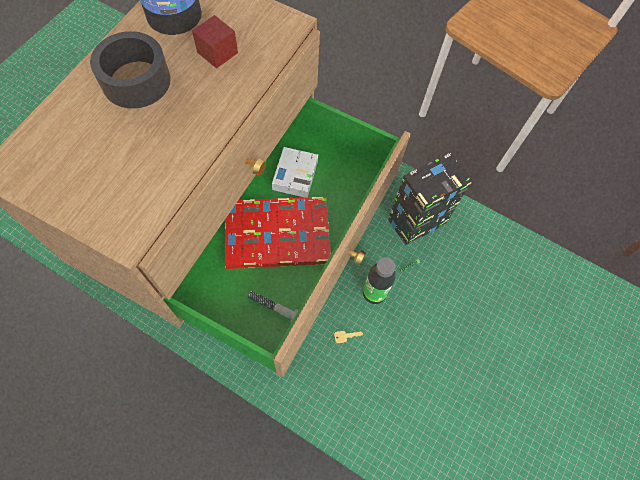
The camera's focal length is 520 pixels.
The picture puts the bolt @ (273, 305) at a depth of 0.923m.
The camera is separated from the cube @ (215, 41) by 0.755m.
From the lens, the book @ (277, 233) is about 0.979m away.
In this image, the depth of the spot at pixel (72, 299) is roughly 1.740m.
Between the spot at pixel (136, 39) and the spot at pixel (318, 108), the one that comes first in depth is the spot at pixel (136, 39).
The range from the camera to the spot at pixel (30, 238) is 0.987m.
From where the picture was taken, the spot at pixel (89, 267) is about 0.852m away.
